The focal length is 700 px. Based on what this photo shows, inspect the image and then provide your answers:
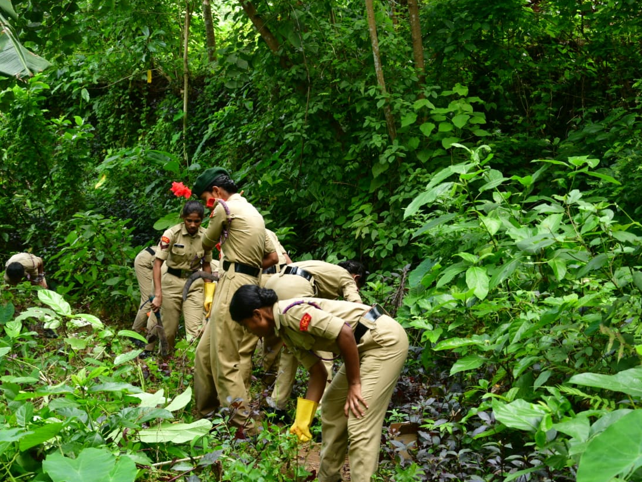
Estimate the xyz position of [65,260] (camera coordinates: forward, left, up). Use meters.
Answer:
(10.39, 3.76, -0.29)

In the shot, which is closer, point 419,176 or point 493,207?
point 493,207

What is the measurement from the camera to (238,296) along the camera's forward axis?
14.0 feet

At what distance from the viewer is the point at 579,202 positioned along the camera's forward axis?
4.15m

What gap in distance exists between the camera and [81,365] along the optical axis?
19.1ft

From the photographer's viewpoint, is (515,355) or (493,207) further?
(493,207)

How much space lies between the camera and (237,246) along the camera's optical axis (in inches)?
233

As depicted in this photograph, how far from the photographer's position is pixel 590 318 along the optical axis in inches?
148

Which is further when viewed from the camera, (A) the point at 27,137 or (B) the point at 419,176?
(A) the point at 27,137

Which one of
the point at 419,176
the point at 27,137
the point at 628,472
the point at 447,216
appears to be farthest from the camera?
the point at 27,137

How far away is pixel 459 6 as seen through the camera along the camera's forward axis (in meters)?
9.12

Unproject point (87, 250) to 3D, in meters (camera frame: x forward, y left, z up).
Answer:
(10.36, 3.44, -0.14)

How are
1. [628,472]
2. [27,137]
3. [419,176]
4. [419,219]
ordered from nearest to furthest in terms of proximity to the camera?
[628,472] < [419,219] < [419,176] < [27,137]

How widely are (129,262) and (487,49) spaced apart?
19.8 feet

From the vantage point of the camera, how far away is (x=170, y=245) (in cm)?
834

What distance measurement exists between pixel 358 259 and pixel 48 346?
12.4ft

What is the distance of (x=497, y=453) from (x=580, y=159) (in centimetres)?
186

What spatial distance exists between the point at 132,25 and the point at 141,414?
924cm

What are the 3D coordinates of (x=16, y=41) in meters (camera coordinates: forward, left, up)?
(5.82, 2.51, 1.64)

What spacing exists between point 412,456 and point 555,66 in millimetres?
6733

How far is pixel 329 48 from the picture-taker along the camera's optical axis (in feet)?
30.6

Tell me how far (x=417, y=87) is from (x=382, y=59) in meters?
0.58

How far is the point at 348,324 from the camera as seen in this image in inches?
164
